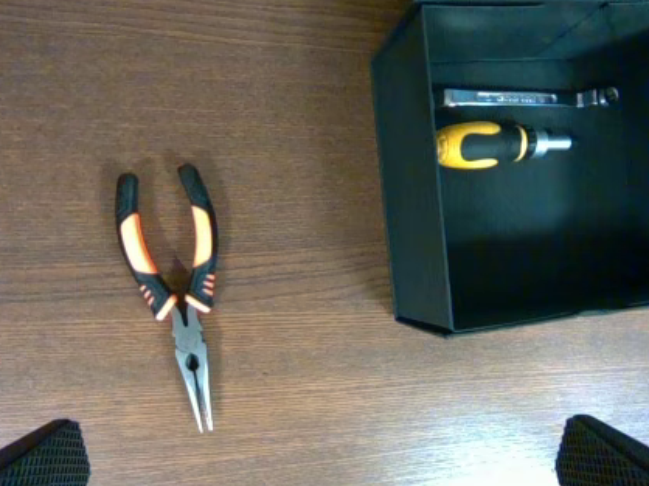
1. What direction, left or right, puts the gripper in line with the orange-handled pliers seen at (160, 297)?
left
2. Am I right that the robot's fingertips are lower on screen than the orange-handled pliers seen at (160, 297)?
yes
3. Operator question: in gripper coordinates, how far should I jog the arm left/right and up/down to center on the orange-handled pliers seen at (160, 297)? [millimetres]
left 98 mm, down 77 mm
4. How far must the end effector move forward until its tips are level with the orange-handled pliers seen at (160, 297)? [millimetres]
191 mm
